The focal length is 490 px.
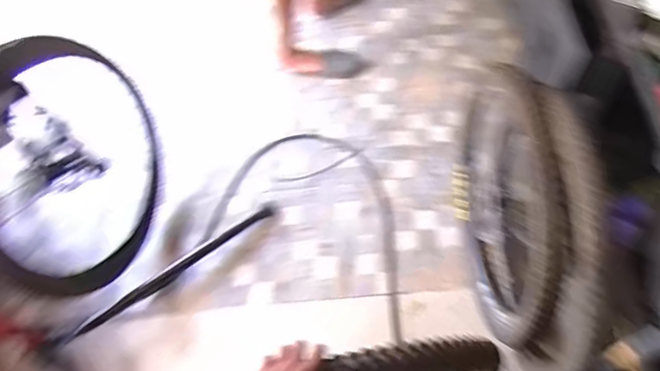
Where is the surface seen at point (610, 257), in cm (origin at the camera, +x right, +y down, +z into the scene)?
(50.3, 13.1, 81.0)

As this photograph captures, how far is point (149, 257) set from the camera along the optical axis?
1751 millimetres

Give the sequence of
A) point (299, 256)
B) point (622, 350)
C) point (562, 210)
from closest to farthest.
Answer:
point (622, 350)
point (562, 210)
point (299, 256)

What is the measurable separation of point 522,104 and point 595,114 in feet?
0.561

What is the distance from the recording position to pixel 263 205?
1.687m

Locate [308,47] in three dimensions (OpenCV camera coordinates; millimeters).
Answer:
(-71, -542, 1910)

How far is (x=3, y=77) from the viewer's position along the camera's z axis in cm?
126.3

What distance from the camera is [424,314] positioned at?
1412mm

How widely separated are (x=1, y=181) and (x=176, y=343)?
1118 mm

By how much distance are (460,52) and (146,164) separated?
1.191 metres

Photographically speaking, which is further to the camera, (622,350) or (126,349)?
(126,349)

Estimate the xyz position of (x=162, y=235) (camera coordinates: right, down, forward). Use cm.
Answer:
(-54.1, 16.1, 176.1)

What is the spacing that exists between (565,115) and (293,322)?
3.391ft

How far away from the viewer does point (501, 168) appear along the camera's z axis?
1.276 m

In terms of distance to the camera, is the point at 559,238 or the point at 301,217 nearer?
the point at 559,238

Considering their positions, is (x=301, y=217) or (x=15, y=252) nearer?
(x=301, y=217)

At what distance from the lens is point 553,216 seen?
844 millimetres

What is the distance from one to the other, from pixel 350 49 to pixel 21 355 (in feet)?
4.709

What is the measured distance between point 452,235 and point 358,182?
381 mm

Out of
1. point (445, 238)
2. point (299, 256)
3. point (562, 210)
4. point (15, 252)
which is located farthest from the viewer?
point (15, 252)

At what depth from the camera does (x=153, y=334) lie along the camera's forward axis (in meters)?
1.608

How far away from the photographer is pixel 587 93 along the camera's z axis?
0.967 m

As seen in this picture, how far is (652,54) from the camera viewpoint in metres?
0.626
